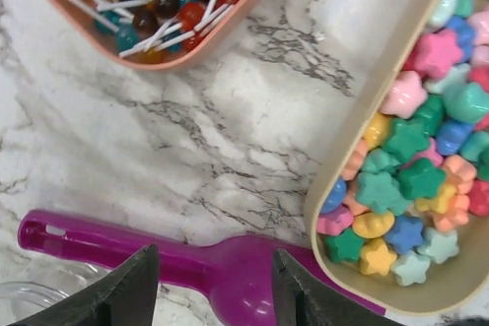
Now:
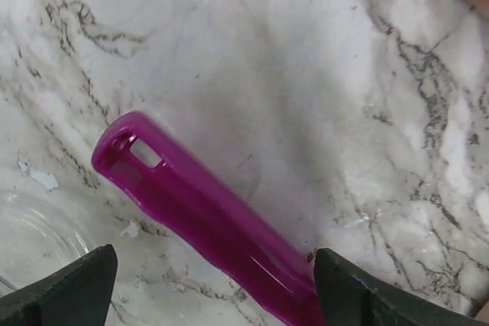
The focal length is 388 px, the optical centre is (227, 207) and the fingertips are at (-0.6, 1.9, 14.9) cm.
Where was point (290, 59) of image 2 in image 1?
[99, 145]
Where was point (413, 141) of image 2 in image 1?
[190, 147]
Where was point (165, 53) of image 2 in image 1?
[39, 179]
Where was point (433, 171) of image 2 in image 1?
[213, 156]
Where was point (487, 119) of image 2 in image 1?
[218, 113]
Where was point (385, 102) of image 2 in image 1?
[160, 137]
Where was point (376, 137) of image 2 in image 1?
[169, 157]
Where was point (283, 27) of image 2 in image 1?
[85, 132]
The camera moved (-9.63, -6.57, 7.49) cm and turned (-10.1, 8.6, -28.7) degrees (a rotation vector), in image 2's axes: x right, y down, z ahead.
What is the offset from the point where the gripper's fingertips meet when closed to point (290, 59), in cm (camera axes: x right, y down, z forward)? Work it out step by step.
Match in image 1: (99, 145)
Lens distortion: small
With the camera's turn undone = (99, 145) rotated by (10.1, -8.6, 28.7) degrees = (93, -8)
Disparity in x = 93 - 290 = -197 px
Pixels from centre = 93 - 227 = -134 px
Depth = (focal length · move right - pixels from centre · move ahead) / disparity = (388 · (-9.63) - (-134) · 7.49) / (-197) = (-3736.44 - (-1003.66)) / (-197) = -2732.78 / (-197) = 13.9 cm
Right of the camera = (x - centre x) · depth / focal length = (290 - 227) · 13.9 / 388 = 2.3 cm
Down from the camera = (y - centre y) · depth / focal length = (59 - 207) · 13.9 / 388 = -5.3 cm
Offset = (right, down, depth) - fingertips = (2.3, -5.3, 13.9) - (-0.6, 1.9, 14.9) = (2.9, -7.2, -1.0) cm
Between the fingers? no
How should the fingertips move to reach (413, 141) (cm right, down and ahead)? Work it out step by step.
Match in image 1: (190, 147)
Lens distortion: small
With the camera's turn undone = (190, 147) rotated by (10.1, -8.6, 28.7) degrees = (183, 49)
Disparity in x = 183 - 413 = -230 px
Pixels from centre = 183 - 227 = -44 px
Depth = (focal length · move right - pixels from centre · move ahead) / disparity = (388 · (-9.63) - (-44) · 7.49) / (-230) = (-3736.44 - (-329.56)) / (-230) = -3406.88 / (-230) = 14.8 cm
Right of the camera = (x - centre x) · depth / focal length = (413 - 227) · 14.8 / 388 = 7.1 cm
Down from the camera = (y - centre y) · depth / focal length = (141 - 207) · 14.8 / 388 = -2.5 cm
Offset = (right, down, depth) - fingertips = (7.1, -2.5, 14.8) - (-0.6, 1.9, 14.9) = (7.7, -4.4, -0.1) cm
Between the fingers? no
